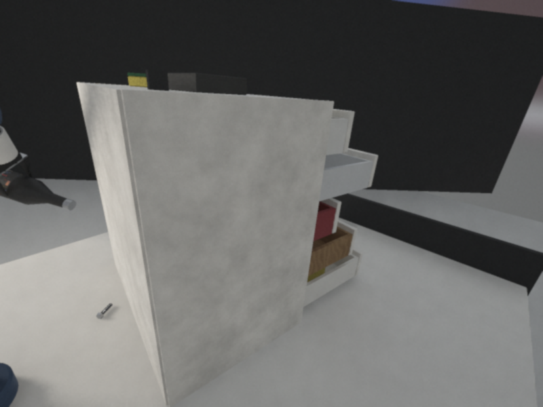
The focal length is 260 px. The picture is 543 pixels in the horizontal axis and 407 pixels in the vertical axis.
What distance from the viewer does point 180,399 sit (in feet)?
1.38

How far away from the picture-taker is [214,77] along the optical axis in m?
0.37

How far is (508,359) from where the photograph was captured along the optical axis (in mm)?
530

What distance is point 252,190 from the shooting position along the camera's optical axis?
0.36 metres

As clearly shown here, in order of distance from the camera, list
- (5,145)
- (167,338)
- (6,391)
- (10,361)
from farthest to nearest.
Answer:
(5,145), (10,361), (6,391), (167,338)

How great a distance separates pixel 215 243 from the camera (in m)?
0.35

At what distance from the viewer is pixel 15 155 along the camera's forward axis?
65.5 centimetres

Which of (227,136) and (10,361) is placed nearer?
(227,136)

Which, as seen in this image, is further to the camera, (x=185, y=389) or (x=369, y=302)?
(x=369, y=302)

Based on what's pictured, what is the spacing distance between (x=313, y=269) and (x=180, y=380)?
32.1 cm

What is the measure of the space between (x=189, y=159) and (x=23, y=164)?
29.24 inches

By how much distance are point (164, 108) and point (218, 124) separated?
2.41 inches

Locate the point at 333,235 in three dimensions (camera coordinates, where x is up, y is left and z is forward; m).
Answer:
(-0.083, -0.163, 0.674)

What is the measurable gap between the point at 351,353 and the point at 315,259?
19.7 centimetres

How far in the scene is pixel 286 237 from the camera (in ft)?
1.46

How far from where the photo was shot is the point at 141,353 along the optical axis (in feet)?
1.61

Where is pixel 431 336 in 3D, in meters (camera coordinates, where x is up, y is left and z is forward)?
(-0.295, -0.355, 0.572)

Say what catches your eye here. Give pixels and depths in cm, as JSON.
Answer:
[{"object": "cube", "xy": [157, 80], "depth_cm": 31.4}, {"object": "box", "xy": [207, 83], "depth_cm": 36.2}, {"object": "bottle", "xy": [31, 191], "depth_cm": 71.4}]
